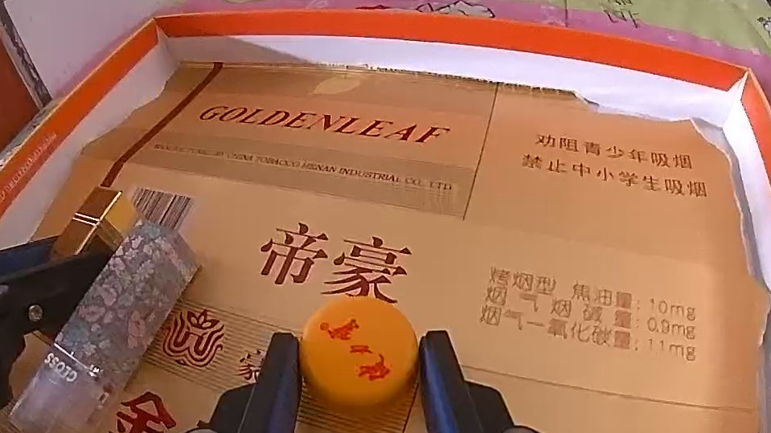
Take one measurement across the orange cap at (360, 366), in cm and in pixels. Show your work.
Actual size ≈ 2.9 cm
Opposite edges: (356, 295), (363, 409)
Size in the image = sqrt((363 - 356)^2 + (409 - 295)^2) = 114 px
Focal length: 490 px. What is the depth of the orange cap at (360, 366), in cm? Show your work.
Depth = focal length * actual size / size in the image = 490 * 2.9 / 114 = 12.5 cm
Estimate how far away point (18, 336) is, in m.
0.104
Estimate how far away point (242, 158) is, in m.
0.193
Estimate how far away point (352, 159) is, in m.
0.184
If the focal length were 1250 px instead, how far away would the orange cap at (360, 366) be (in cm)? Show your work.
Depth = focal length * actual size / size in the image = 1250 * 2.9 / 114 = 31.8 cm
